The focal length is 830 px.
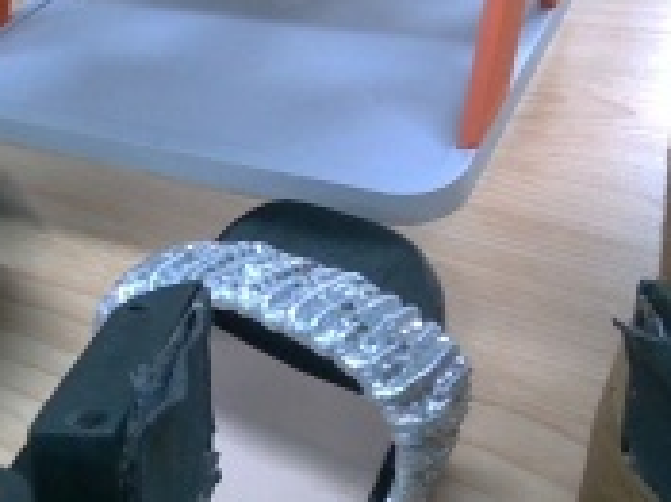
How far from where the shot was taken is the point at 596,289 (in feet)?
0.791

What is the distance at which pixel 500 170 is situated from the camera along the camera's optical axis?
0.941ft

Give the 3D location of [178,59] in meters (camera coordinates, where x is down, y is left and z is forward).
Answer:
(-0.079, 0.065, 0.349)

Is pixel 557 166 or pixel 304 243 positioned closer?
pixel 304 243

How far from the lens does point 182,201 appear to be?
29.1cm

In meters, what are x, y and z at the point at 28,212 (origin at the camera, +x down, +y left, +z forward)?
(-0.013, 0.108, 0.295)

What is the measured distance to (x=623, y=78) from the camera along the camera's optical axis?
32.4 cm

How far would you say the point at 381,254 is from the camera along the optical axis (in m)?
0.227

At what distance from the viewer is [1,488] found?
67mm

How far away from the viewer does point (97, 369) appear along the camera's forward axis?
0.081 meters

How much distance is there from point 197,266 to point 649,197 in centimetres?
15.4

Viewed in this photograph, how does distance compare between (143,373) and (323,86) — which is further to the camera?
(323,86)

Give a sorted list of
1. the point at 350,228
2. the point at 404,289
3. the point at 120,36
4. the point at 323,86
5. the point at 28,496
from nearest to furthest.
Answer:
the point at 28,496, the point at 404,289, the point at 350,228, the point at 323,86, the point at 120,36

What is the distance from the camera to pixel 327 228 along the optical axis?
0.240 metres

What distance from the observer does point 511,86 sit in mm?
306

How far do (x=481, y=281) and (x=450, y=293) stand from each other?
0.010 m

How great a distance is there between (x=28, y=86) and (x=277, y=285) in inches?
8.31

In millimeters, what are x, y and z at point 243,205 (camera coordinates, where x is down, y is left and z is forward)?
(-15, 31, 285)

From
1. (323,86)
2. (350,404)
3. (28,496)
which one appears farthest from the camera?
(323,86)

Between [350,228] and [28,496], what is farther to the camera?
[350,228]

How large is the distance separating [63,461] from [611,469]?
0.386 feet

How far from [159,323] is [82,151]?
0.240 m

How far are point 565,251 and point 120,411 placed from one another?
0.203 metres
